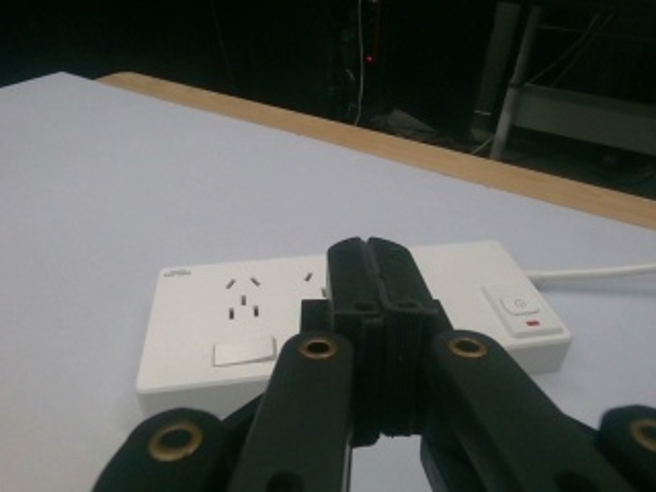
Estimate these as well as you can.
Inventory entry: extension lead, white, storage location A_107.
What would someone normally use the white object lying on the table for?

It is normally used to plug several electrical devices into one mains supply.

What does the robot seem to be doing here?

Reaching toward a power strip

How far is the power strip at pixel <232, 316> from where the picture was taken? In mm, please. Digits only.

232

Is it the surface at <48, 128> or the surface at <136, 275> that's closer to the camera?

surface at <136, 275>

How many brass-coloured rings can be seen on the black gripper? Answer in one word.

Four

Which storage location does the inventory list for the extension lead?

The extension lead is listed at storage location A_107.

